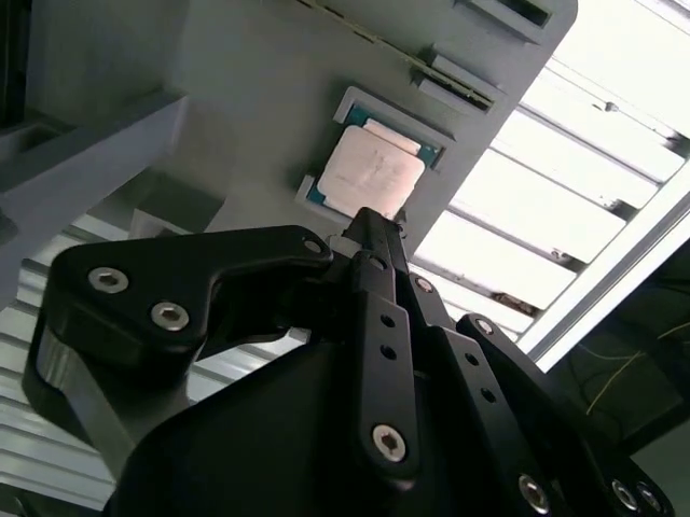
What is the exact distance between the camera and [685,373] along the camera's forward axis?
1.193m

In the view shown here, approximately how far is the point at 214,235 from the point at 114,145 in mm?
88

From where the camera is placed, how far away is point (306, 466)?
0.062 m

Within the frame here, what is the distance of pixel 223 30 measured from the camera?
19.0 centimetres

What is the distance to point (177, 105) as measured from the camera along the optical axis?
203 millimetres

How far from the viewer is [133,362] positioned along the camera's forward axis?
66 millimetres

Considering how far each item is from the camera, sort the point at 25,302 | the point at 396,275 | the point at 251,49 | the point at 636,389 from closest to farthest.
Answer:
the point at 396,275
the point at 251,49
the point at 25,302
the point at 636,389

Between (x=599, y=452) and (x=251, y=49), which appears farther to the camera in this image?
(x=251, y=49)

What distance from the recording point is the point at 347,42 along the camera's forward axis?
0.624 ft

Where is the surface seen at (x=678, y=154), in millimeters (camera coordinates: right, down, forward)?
(171, -52, 215)

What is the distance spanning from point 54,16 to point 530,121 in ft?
0.750

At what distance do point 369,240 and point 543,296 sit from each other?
170mm

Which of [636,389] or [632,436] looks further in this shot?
[632,436]

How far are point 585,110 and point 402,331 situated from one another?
0.583ft

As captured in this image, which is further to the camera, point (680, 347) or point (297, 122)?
point (680, 347)

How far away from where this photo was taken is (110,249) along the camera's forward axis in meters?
0.078

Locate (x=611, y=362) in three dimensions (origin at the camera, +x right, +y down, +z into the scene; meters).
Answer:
(0.858, 0.339, 1.350)

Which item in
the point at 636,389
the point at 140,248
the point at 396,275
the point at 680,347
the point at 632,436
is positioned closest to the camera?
the point at 140,248

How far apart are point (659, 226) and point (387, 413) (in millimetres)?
240

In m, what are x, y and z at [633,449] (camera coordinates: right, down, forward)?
(1.060, 0.708, 1.542)

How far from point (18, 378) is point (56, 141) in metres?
0.294

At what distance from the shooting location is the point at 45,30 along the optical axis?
0.641ft

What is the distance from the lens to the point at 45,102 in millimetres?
213
